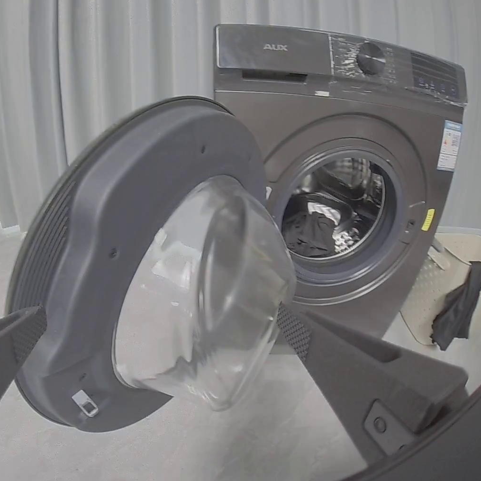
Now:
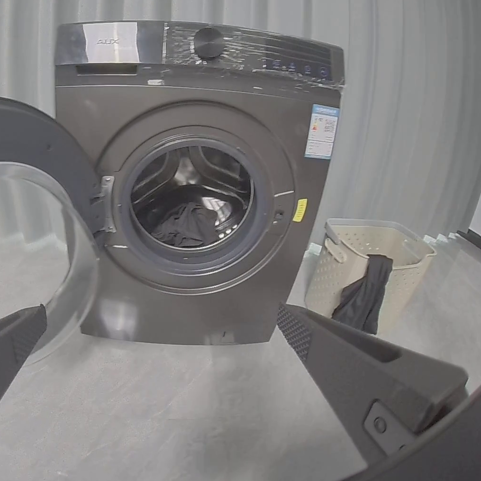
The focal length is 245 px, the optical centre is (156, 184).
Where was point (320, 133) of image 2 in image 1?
[449, 147]
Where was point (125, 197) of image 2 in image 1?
[281, 208]
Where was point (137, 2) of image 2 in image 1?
[236, 5]
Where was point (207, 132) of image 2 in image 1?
[362, 145]
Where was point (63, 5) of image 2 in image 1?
[158, 6]
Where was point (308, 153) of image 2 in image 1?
[439, 165]
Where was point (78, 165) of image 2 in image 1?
[261, 177]
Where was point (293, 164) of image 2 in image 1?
[427, 176]
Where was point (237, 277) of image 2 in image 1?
[365, 286]
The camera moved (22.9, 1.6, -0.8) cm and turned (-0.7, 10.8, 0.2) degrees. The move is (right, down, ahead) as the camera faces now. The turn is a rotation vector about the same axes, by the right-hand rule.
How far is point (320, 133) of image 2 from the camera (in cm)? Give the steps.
Same point in image 1: (449, 147)
Lens distortion: too large to triangulate
Depth ≈ 44.6 cm
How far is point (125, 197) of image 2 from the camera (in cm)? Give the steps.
Same point in image 1: (281, 208)
Lens distortion: too large to triangulate
Depth ≈ 52.0 cm
